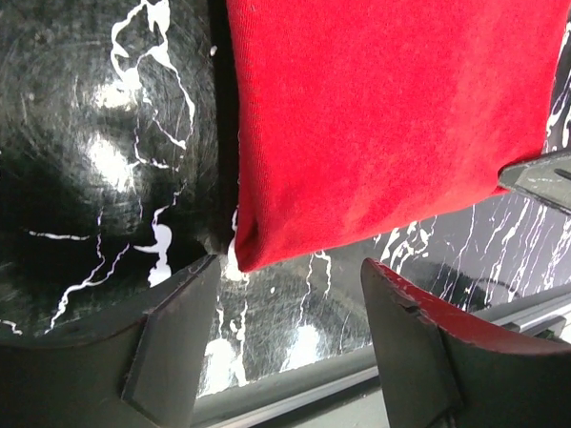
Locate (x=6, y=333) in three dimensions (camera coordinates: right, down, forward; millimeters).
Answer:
(-87, 37, 115)

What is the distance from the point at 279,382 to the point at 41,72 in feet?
0.598

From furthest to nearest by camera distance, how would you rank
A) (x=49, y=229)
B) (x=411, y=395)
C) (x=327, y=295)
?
(x=327, y=295)
(x=49, y=229)
(x=411, y=395)

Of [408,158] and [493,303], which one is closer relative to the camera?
[408,158]

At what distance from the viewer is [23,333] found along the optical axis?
0.388 ft

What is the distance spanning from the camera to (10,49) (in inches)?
3.79

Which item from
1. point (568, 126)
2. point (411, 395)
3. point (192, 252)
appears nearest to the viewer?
point (411, 395)

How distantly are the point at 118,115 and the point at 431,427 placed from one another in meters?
0.118

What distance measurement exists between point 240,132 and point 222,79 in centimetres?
2.0

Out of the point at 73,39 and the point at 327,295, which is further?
the point at 327,295

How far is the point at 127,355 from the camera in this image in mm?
70

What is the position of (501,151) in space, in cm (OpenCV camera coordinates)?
(14.5, -4.2, 24.4)

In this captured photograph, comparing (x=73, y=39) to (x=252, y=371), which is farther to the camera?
(x=252, y=371)

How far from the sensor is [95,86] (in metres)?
0.110

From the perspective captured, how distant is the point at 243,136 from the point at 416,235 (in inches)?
6.00

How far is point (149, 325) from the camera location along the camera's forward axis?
0.265 feet

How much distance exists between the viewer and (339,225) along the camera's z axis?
0.165 meters

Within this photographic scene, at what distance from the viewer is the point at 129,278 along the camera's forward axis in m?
0.134

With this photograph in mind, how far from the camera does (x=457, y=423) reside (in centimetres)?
6.6

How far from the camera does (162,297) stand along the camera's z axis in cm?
9.7

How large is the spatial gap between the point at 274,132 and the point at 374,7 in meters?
0.065

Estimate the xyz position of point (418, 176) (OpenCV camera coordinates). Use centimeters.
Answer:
(6.7, -1.9, 18.7)
